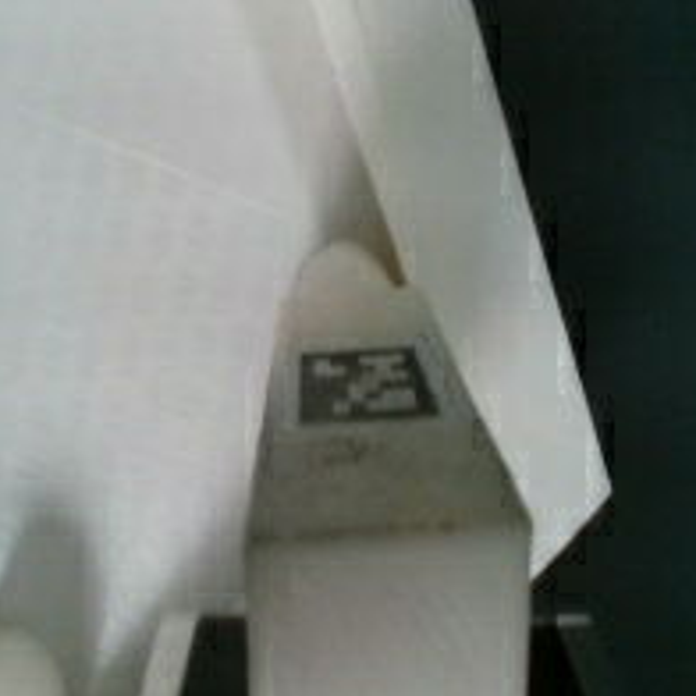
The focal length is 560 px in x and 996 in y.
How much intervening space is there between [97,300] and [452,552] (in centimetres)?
11.6

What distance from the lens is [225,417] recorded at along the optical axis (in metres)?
0.152

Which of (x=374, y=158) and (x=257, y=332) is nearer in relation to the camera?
(x=374, y=158)

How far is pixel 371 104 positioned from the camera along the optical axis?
0.389ft

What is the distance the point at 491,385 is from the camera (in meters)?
0.129

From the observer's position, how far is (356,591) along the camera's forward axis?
61 millimetres

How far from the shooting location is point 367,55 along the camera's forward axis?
117 millimetres

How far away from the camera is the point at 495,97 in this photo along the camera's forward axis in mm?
120

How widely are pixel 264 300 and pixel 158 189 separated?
31 millimetres

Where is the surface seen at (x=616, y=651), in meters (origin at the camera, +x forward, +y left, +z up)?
(0.172, -0.081, -0.052)

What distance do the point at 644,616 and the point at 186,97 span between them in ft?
0.510

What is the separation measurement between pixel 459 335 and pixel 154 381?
8.1 centimetres

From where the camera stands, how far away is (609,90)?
0.147 meters

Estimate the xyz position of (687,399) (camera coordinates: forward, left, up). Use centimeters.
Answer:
(16.1, -9.6, -0.8)

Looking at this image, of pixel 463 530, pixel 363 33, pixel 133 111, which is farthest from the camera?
pixel 133 111

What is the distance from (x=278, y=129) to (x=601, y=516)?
11.1cm

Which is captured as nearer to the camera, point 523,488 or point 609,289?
point 523,488

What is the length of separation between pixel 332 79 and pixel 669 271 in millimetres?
96

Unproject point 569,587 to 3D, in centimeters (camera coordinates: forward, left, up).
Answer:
(16.8, -6.6, -4.0)

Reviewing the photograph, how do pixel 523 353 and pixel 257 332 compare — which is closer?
pixel 523 353

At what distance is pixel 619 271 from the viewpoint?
0.505ft

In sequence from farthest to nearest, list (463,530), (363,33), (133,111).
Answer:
(133,111) > (363,33) > (463,530)

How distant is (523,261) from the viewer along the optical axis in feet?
0.411
